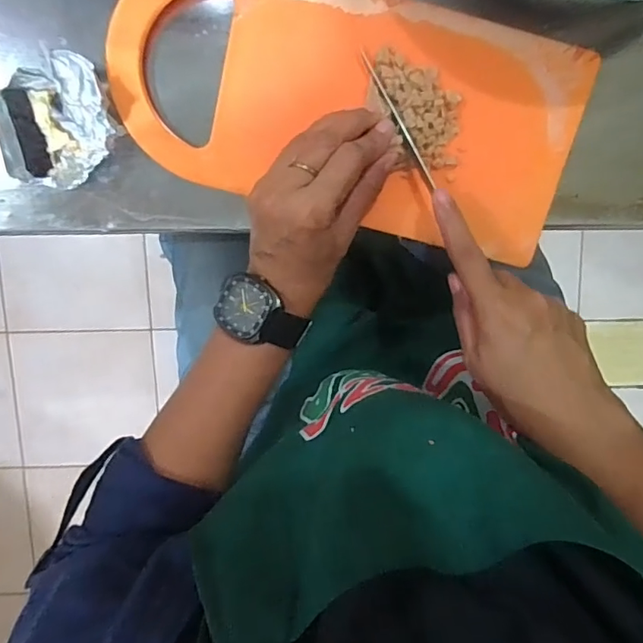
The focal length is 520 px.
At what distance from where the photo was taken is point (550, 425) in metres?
0.286

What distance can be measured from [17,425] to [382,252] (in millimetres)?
971

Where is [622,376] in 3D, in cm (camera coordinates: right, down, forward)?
(65.3, 11.9, 108.5)

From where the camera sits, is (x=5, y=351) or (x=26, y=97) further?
(x=5, y=351)

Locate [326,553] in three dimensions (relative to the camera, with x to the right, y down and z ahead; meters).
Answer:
(0.003, 0.100, 0.229)

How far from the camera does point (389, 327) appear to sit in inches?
20.43

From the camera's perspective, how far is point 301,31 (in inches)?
12.43

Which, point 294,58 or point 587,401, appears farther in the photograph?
point 294,58

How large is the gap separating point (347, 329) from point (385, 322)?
0.056 m

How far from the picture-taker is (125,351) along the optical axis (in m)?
1.126

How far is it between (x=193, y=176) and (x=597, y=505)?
1.009ft

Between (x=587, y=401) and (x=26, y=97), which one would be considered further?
(x=26, y=97)

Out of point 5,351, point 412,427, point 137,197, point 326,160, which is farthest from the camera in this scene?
point 5,351

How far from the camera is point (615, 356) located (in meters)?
1.070

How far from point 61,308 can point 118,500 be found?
87.0 cm

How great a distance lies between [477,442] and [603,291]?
95.6cm

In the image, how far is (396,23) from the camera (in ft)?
1.028

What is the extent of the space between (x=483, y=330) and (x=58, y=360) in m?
1.055

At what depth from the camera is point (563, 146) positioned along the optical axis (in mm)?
326

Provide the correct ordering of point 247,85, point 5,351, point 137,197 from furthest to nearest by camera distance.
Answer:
1. point 5,351
2. point 137,197
3. point 247,85

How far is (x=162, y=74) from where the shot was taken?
1.118ft

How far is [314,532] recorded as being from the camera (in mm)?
243

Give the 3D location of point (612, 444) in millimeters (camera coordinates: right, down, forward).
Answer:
(163, 68, 281)
